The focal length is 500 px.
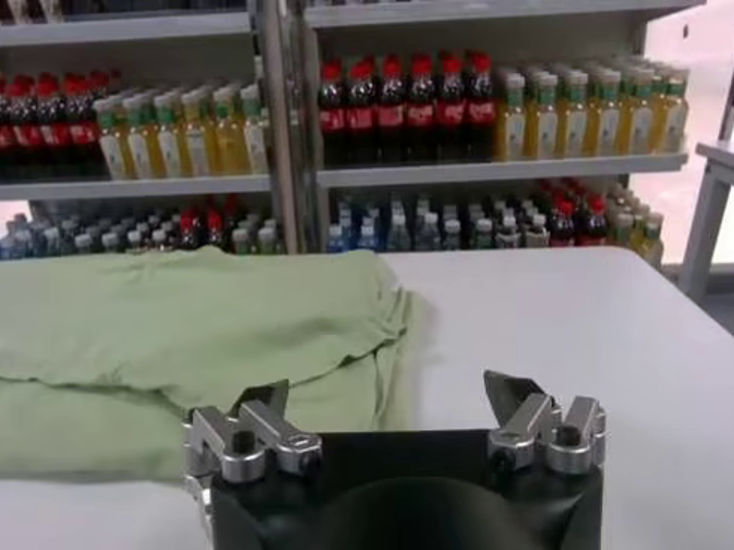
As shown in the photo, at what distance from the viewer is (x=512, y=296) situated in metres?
0.444

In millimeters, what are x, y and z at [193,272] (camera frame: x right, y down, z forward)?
(-182, -2, 524)

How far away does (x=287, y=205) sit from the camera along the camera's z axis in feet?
3.777

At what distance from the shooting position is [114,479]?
0.278 metres

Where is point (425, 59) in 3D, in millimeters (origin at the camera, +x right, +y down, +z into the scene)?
(143, -526, 1210)

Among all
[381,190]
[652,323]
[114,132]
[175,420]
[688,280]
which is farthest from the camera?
[381,190]

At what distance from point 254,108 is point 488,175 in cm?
58.0

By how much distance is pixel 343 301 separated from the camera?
0.449 metres

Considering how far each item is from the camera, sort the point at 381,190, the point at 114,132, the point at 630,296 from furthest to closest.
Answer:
the point at 381,190 > the point at 114,132 > the point at 630,296

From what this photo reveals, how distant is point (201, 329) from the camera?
42.1 centimetres

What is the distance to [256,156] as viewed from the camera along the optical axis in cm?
122.4

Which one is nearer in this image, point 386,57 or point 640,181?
point 386,57

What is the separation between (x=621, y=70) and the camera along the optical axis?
1160 millimetres

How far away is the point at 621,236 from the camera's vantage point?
4.018 feet

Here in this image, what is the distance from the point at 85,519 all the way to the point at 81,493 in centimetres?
2.0

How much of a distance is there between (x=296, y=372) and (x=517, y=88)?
1007 millimetres

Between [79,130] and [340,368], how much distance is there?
118.5 cm

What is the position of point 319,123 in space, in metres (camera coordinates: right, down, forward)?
(-0.115, -0.365, 1.202)

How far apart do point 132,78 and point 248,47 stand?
36.7 cm

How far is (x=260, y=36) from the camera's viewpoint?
1.021 meters

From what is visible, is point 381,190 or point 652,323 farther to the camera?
point 381,190

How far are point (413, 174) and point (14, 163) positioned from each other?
1.017 meters

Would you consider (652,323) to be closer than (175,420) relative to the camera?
No
